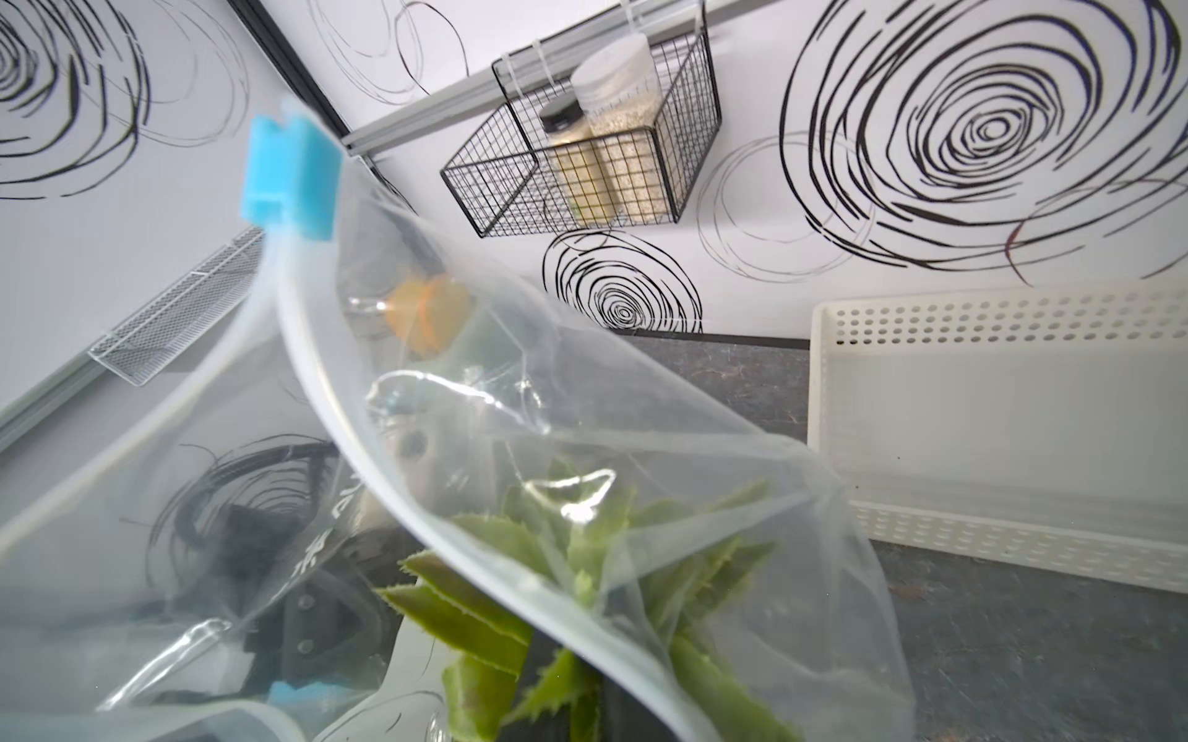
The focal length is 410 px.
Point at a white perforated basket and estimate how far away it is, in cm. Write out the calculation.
Position in the image: (1000, 408)
Edges: (998, 290), (998, 559)
Apparent span = 559 - 290 = 269 px
Physical span ~ 26.0 cm
Depth = focal length * physical span / apparent span = 410 * 26.0 / 269 = 39.6 cm
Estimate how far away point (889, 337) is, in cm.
51.1
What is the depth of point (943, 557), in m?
0.38
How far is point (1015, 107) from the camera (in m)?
0.35
